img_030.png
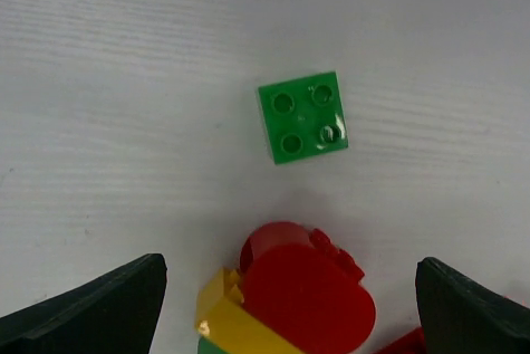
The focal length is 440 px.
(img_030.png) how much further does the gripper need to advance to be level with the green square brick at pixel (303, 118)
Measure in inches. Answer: 2 in or so.
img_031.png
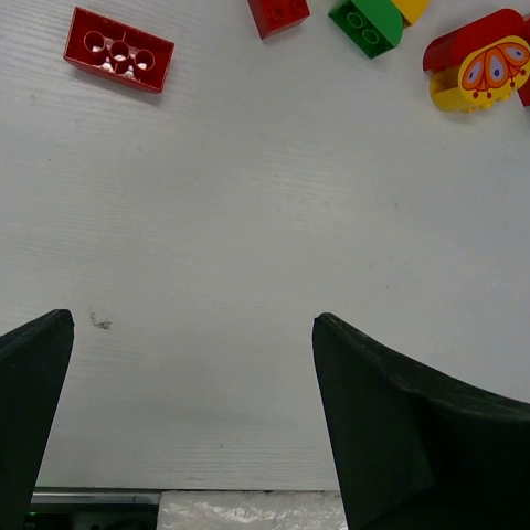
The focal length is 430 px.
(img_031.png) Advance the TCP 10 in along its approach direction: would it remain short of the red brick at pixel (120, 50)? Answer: Nope.
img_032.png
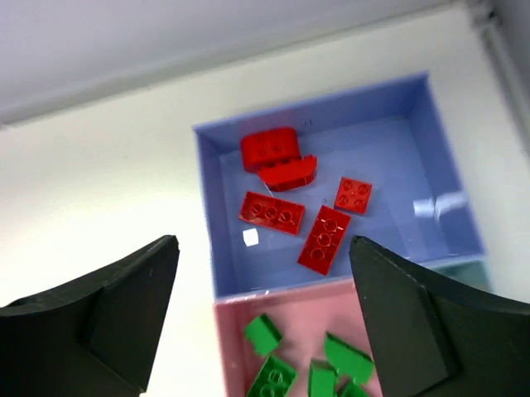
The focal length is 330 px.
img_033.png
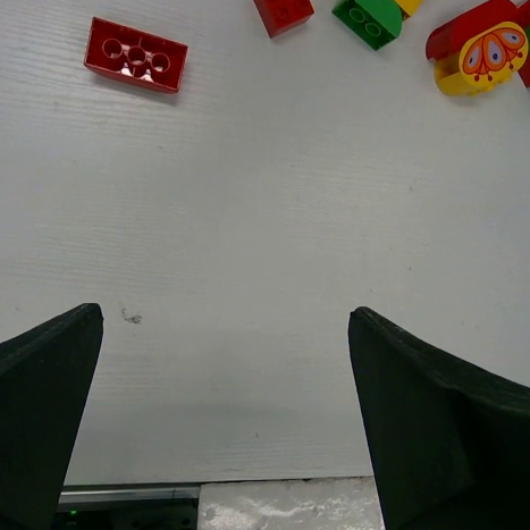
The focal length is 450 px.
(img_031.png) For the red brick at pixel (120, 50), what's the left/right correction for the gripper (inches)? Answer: Probably 2 in to the left.
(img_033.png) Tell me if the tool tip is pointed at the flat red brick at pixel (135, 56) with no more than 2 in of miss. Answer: Nope.
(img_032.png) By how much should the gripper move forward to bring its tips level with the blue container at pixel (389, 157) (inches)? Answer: 7 in along the approach axis.
